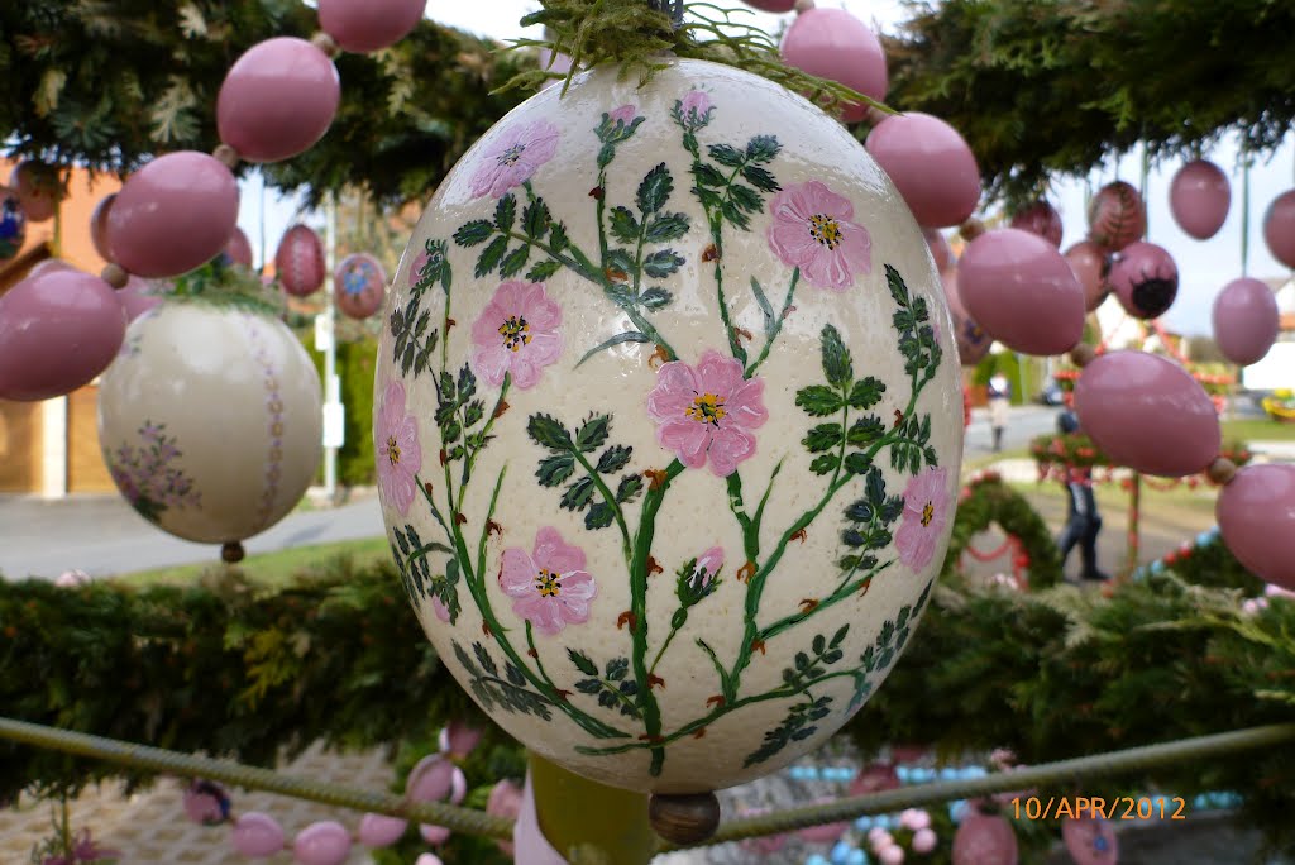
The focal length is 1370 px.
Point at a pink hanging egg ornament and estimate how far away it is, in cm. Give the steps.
Pixel: (1147, 414)
Edges: (1081, 373), (1215, 455)
Size in pixels = √((1215 − 1081)² + (455 − 373)²) = 157 px
Physical size ≈ 5.5 cm
Distance from the camera = focal length × physical size ÷ size in pixels = 1370 × 5.5 ÷ 157 = 48.0 cm
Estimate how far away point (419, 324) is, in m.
0.446
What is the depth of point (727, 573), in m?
0.426
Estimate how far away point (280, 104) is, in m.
0.516
